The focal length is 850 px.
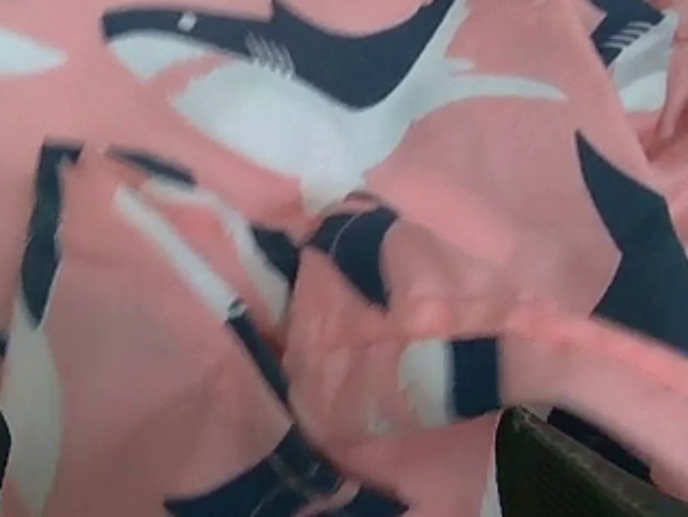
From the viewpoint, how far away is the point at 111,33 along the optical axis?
0.712 feet

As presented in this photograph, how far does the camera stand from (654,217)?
0.754 ft

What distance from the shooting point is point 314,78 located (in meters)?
0.239

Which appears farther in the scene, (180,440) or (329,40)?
(329,40)

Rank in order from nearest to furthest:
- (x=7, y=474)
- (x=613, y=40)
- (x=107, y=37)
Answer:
1. (x=7, y=474)
2. (x=107, y=37)
3. (x=613, y=40)

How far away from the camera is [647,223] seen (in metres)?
0.230

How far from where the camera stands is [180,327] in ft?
0.554

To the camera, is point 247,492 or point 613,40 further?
point 613,40

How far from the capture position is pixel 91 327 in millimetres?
161

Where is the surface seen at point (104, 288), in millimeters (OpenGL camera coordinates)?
(-47, -6, -163)

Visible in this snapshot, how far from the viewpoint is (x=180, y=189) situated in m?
0.182

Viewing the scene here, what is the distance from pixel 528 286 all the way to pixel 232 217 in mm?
86

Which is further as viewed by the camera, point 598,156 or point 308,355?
point 598,156

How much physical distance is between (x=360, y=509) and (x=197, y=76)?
119 millimetres

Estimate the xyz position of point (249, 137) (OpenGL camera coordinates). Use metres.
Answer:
(-0.025, 0.032, -0.226)

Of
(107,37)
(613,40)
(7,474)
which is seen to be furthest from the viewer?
(613,40)

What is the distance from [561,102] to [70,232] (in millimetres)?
143

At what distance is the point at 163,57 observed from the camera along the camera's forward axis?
0.222m

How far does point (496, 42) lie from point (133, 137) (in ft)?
0.354

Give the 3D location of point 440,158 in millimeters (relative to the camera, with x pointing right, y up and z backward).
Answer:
(26, 28, -242)

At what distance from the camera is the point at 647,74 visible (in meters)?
0.285

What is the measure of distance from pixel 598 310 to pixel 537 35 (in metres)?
0.080

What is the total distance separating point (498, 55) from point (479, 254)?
59 millimetres
